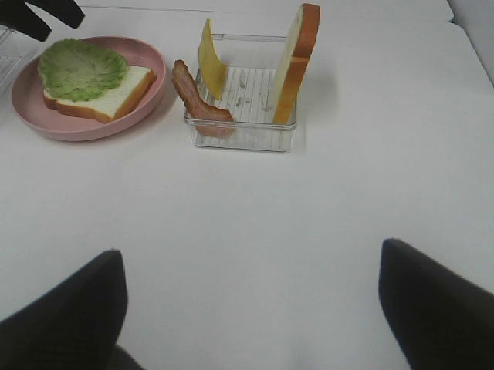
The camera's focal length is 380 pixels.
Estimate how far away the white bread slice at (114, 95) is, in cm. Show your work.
True size ≈ 12.3 cm
Endpoints: (58, 111), (149, 86)
Size in pixels = √((149 - 58)² + (111 - 86)²) = 94 px
Depth = focal length · true size / size in pixels = 380 · 12.3 / 94 = 49.7 cm
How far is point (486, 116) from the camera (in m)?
0.517
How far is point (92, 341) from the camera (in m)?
0.096
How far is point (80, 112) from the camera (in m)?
0.509
